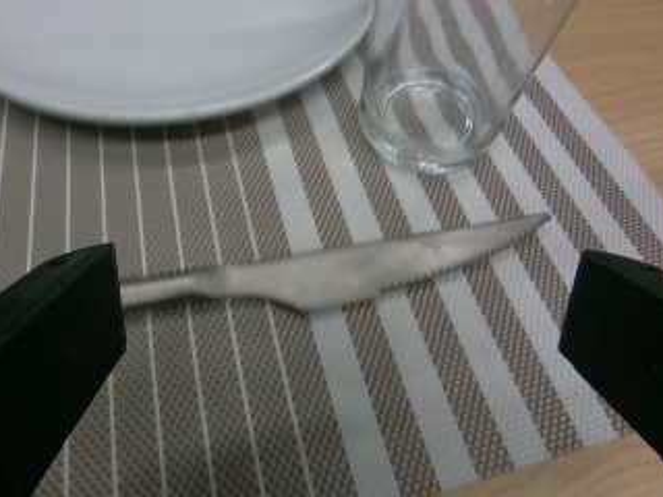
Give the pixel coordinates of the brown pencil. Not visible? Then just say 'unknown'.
unknown

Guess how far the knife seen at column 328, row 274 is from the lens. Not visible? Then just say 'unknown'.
Approximately 151 mm

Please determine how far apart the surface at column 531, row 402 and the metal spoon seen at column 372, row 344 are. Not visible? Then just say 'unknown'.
unknown

